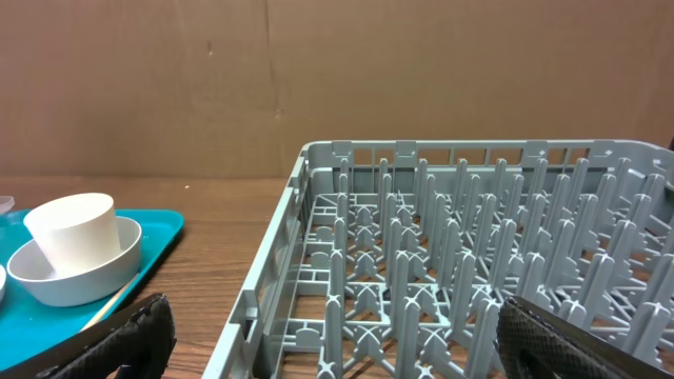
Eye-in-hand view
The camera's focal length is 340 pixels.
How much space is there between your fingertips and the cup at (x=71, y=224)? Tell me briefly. roughly 34.6 cm
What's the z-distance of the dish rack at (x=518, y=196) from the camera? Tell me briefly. About 41.9 cm from the camera.
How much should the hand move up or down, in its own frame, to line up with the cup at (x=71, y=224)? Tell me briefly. Shift 9.8 cm down.
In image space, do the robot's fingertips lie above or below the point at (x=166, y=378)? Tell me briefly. The robot's fingertips appear above the point at (x=166, y=378) in the image.
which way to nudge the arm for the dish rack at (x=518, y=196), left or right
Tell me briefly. right
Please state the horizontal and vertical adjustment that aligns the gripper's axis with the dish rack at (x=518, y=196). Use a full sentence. It's 22.6 cm right and 11.2 cm down in the gripper's frame.
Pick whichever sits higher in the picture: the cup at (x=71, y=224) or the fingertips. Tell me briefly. The cup at (x=71, y=224) is higher in the picture.
